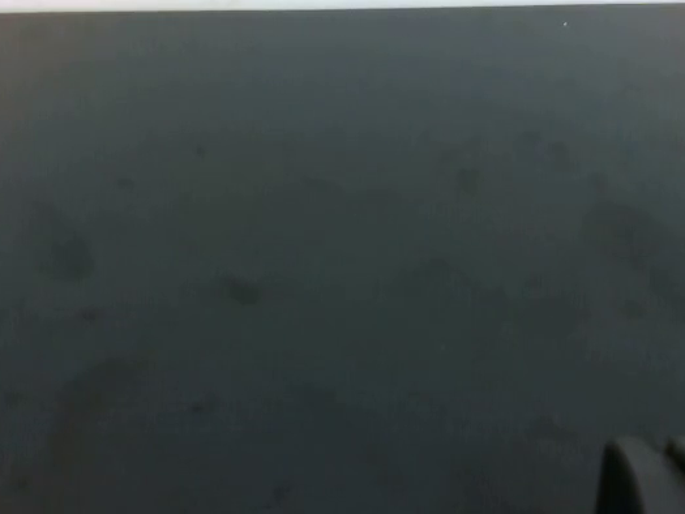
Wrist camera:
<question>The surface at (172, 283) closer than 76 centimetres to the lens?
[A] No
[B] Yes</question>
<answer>[B] Yes</answer>
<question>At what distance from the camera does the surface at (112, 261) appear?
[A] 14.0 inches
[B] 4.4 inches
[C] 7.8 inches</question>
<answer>[A] 14.0 inches</answer>
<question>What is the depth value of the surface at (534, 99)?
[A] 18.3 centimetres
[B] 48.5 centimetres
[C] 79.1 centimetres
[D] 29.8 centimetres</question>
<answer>[B] 48.5 centimetres</answer>
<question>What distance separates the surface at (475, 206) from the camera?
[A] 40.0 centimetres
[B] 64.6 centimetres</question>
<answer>[A] 40.0 centimetres</answer>
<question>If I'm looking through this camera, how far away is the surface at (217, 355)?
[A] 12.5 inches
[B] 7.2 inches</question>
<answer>[A] 12.5 inches</answer>
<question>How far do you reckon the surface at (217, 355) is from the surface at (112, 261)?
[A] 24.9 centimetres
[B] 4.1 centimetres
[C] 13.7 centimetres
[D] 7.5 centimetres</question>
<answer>[D] 7.5 centimetres</answer>
